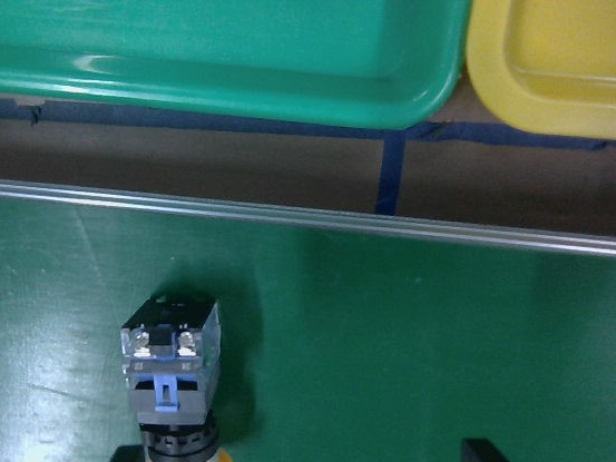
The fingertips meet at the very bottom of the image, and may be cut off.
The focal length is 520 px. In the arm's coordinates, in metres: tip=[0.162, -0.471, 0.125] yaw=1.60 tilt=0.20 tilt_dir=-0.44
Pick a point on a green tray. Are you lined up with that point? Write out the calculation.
Green tray: pixel (369, 64)
Going straight down, the gripper lands at: (304, 369)
Error right in the image ~ 0.029 m
Error up in the image ~ 0.125 m
Image right, in the arm's axes = (cos(yaw), sin(yaw)) = (cos(1.60), sin(1.60)) = (-0.029, 1.000)
Image up, in the arm's axes = (-sin(yaw), cos(yaw)) = (-1.000, -0.029)
Move = error right * image right + error up * image up = 0.029 * (-0.029, 1.000) + 0.125 * (-1.000, -0.029) = (-0.126, 0.025) m
Target = tip + move = (0.162, -0.471) + (-0.126, 0.025) = (0.036, -0.446) m
Distance to move = sqrt((-0.126)**2 + 0.025**2) = 0.128 m
Lined up (within 0.02 m)? 0.128 >= 0.02, so no
